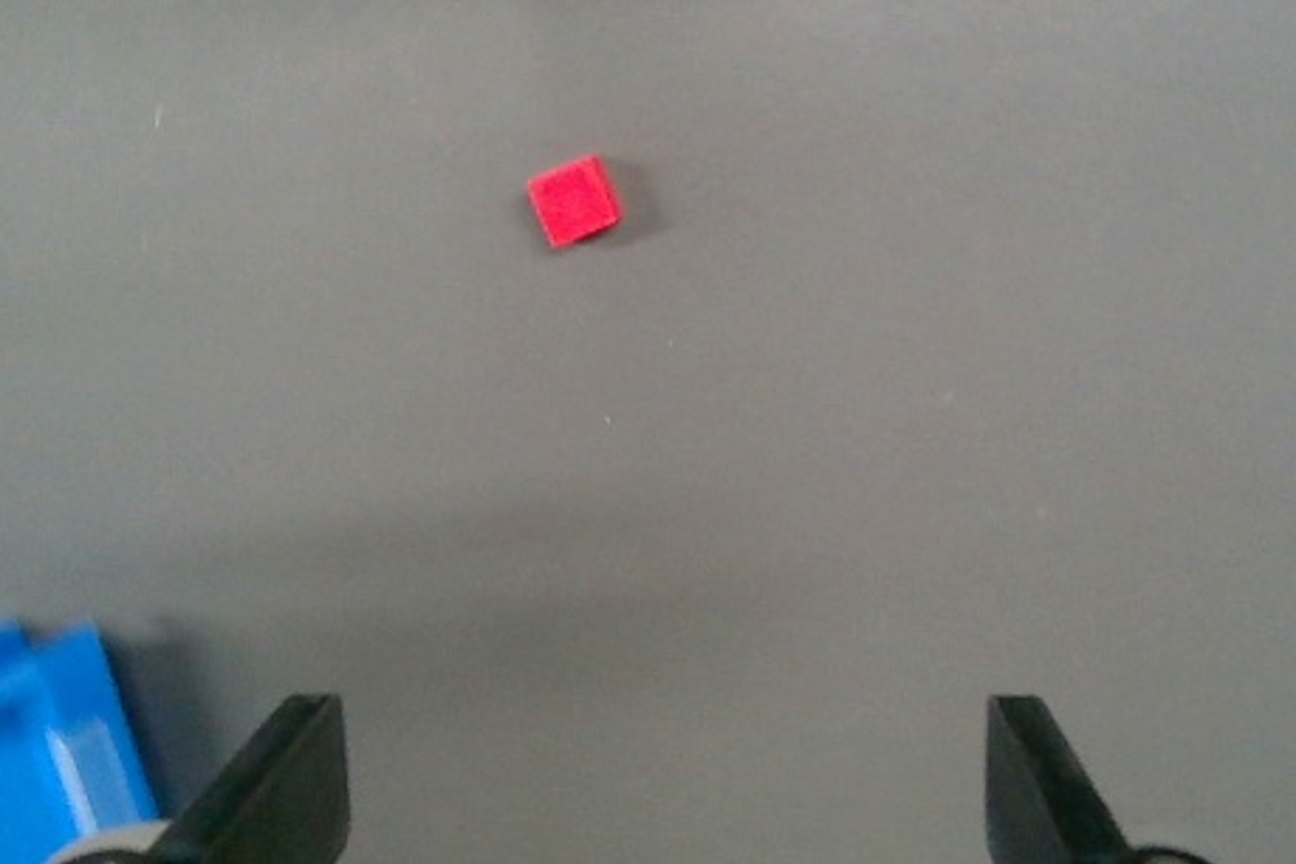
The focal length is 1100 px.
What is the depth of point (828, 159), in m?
0.58
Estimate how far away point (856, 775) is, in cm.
64.2
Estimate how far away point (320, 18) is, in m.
0.58
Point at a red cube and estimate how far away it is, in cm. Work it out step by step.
Position in the image: (574, 201)
Endpoints: (535, 218), (613, 187)
Size in pixels = √((613 − 535)² + (218 − 187)²) = 84 px
True size ≈ 4.6 cm
Depth = focal length × true size / size in pixels = 1100 × 4.6 / 84 = 60.2 cm
